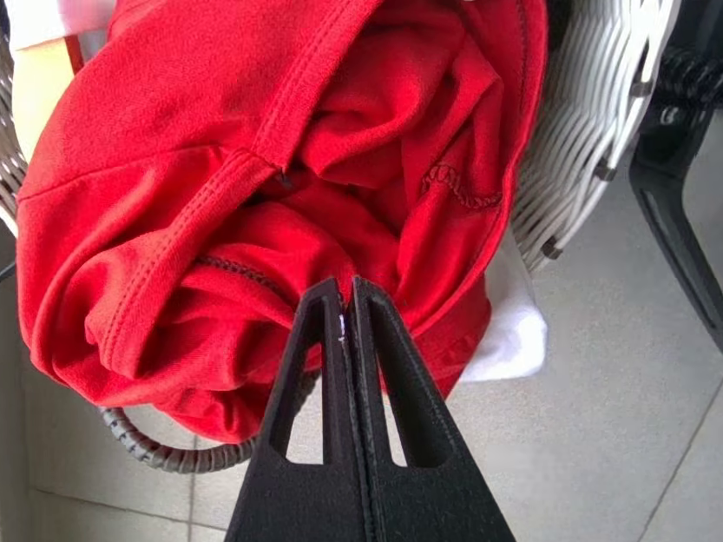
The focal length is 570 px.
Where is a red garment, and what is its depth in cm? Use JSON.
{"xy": [189, 225], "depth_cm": 19.4}
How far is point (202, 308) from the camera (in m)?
0.204
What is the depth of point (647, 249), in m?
0.598
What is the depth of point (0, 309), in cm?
68.3
